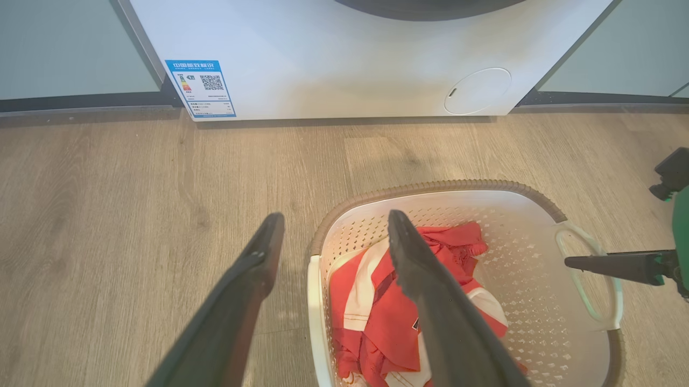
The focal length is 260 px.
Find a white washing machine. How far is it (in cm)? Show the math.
Location: (349, 54)
Edges: (152, 61), (559, 61)
Span in pixels = 559 − 152 = 407 px
Real span ≈ 60.1 cm
Depth = focal length × real span ÷ span in pixels = 260 × 60.1 ÷ 407 = 38.4 cm
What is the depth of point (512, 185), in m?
0.298
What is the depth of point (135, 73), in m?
0.348
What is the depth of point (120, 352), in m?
0.310
